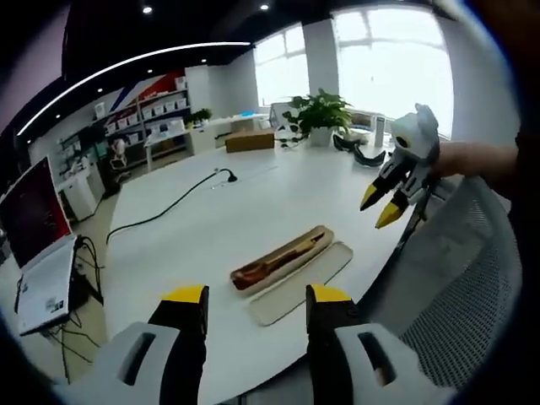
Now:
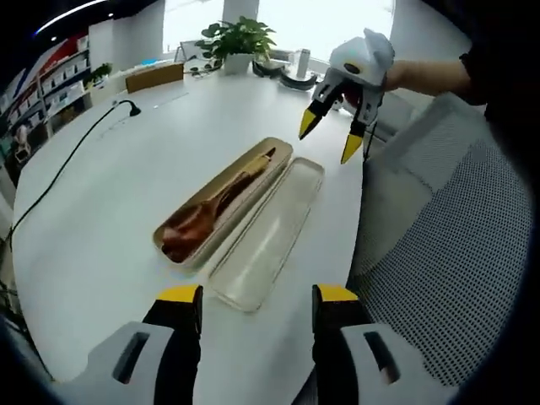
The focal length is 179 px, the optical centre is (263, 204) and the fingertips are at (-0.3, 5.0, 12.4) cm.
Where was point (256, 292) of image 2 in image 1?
[276, 315]
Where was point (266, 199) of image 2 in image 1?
[304, 267]
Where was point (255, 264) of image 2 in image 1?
[283, 300]
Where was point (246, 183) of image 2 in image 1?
[294, 256]
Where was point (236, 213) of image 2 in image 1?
[283, 271]
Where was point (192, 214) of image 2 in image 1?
[255, 268]
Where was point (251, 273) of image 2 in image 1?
[277, 305]
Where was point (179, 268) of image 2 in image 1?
[238, 293]
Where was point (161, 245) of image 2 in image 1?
[233, 279]
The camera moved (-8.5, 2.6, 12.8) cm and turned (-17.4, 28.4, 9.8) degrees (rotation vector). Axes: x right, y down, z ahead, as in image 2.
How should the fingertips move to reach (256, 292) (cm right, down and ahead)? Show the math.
Same point in image 1: (276, 315)
Lens distortion: too large to triangulate
Depth by eye: about 15.2 cm
Right of the camera: about -0.7 cm
Down from the camera: about 8.2 cm
From the fingertips = (right, down, depth) - fingertips = (-0.7, 8.2, 15.2) - (-0.3, 5.0, 12.4) = (-0.4, 3.2, 2.8) cm
Between the fingers? no
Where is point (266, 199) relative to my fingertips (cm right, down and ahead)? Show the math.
Same point in image 1: (304, 267)
Lens distortion: too large to triangulate
Depth by eye: about 22.4 cm
Right of the camera = (x - centre x) * depth / focal length = (266 - 263) * 22.4 / 179 = 0.4 cm
Down from the camera = (y - centre y) * depth / focal length = (199 - 204) * 22.4 / 179 = -0.6 cm
From the fingertips = (right, down, depth) - fingertips = (0.4, -0.6, 22.4) - (-0.3, 5.0, 12.4) = (0.7, -5.6, 10.0) cm
Between the fingers? no
